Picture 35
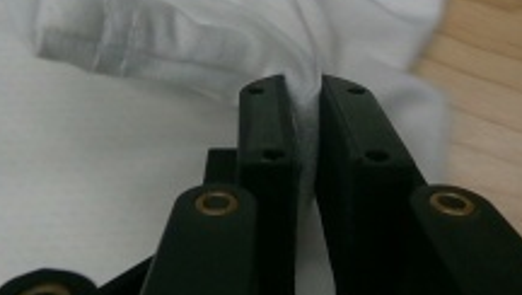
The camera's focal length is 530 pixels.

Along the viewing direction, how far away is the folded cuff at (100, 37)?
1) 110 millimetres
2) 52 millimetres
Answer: 1)
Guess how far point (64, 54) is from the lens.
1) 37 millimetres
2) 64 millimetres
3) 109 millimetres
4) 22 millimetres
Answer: 3)
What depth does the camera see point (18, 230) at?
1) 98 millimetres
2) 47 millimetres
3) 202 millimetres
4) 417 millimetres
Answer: 1)
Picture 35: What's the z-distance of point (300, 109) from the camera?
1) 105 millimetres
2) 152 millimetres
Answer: 1)
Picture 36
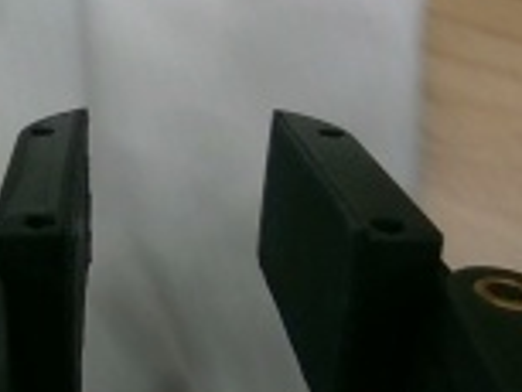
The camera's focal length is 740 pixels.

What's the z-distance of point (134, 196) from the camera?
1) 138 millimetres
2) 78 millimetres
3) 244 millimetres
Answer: 1)
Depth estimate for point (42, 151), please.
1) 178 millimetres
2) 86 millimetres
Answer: 2)
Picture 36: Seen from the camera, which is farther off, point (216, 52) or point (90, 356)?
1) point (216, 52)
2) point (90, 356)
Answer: 1)
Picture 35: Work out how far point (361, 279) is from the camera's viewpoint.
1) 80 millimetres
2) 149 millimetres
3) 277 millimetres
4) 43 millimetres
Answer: 1)
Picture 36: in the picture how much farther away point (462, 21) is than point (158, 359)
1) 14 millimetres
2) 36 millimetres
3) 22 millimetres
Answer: 2)
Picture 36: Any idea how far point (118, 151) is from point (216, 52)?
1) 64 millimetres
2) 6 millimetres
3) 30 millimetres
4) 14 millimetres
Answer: 3)
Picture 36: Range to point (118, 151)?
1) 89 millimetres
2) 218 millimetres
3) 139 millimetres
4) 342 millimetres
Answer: 3)
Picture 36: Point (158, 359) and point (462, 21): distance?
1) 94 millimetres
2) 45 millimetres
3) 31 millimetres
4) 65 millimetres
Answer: 1)
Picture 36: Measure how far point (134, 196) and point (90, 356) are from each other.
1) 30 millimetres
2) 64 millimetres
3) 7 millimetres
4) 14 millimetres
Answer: 1)
